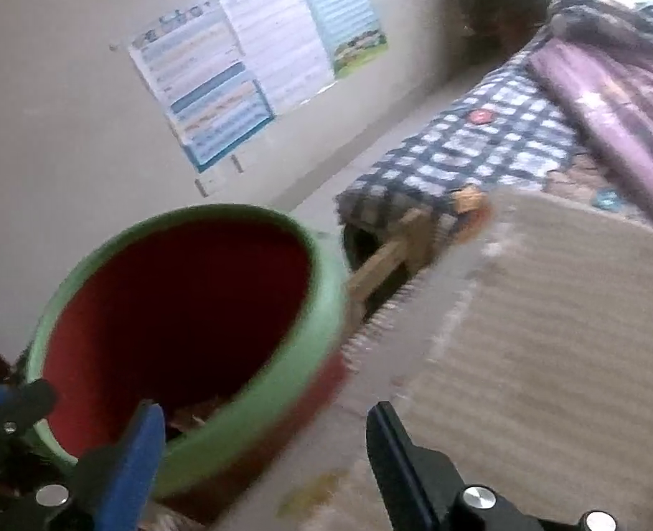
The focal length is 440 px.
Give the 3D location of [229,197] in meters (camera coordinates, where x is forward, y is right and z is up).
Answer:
(1.717, -0.379, 0.274)

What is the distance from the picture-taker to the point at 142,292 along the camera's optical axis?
0.381 m

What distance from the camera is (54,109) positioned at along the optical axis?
3.708 feet

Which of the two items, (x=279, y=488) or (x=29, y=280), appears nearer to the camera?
(x=279, y=488)

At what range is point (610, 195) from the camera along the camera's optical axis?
0.800 metres

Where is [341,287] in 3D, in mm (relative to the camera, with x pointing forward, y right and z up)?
(268, 9, -13)

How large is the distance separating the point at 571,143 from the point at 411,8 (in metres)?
1.548

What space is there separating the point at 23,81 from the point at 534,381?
1.446m

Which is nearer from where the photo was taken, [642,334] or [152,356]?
[642,334]

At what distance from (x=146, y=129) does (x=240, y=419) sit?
1421 millimetres

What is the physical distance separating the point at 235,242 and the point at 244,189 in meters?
1.436

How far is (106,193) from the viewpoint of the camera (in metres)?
1.356

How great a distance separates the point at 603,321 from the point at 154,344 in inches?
15.15

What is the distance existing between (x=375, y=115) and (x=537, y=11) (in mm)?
1330

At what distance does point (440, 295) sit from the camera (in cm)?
30.0

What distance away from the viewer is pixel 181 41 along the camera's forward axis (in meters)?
1.350

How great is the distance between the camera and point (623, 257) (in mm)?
272

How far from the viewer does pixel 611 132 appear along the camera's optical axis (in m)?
0.882

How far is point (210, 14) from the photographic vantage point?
4.536 ft

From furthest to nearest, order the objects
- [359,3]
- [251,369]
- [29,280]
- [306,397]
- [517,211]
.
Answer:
[359,3] → [29,280] → [251,369] → [517,211] → [306,397]

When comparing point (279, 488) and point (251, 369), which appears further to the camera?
point (251, 369)

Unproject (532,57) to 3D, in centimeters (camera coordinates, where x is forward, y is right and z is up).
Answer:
(126.7, 71.8, 71.2)

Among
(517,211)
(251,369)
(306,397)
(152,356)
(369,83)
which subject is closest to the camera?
(306,397)
